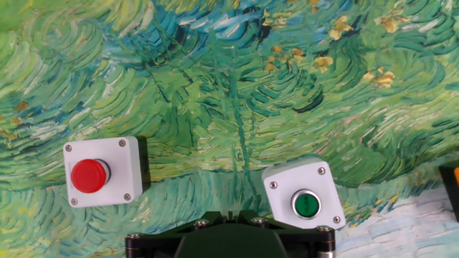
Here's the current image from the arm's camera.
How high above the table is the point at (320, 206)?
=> It's 3.3 inches up.
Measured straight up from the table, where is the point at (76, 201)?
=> Its height is 2.7 inches.
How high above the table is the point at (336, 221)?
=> It's 2.9 inches up.
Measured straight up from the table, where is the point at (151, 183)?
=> Its height is 0.0 inches.
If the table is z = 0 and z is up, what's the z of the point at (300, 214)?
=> It's 3.3 inches up.
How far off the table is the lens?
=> It's 16.4 inches up.
